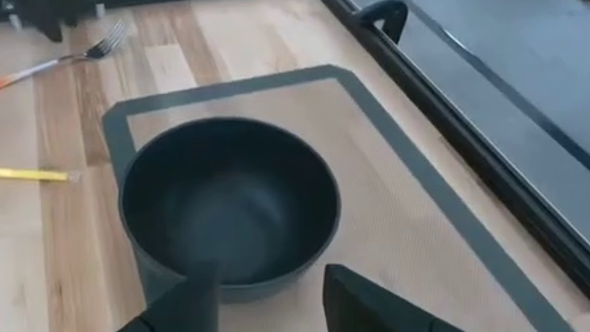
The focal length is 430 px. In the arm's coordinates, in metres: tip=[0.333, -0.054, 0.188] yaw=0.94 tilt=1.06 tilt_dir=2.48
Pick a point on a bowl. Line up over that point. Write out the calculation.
Bowl: pixel (231, 204)
Spot straight below the gripper: below the image
Offset right in the image ≈ -0.004 m
Offset up in the image ≈ 0.172 m
Image right, in the arm's axes = (cos(yaw), sin(yaw)) = (cos(0.94), sin(0.94)) = (0.590, 0.808)
Image up, in the arm's axes = (-sin(yaw), cos(yaw)) = (-0.808, 0.590)
Move = offset right × image right + offset up × image up = -0.004 × (0.590, 0.808) + 0.172 × (-0.808, 0.590) = (-0.141, 0.098) m
New position = tip + move = (0.333, -0.054) + (-0.141, 0.098) = (0.192, 0.044) m
Length of the move = √((-0.141)² + 0.098²) = 0.172 m
Already lined up (within 0.02 m)? 0.172 ≥ 0.02, so no
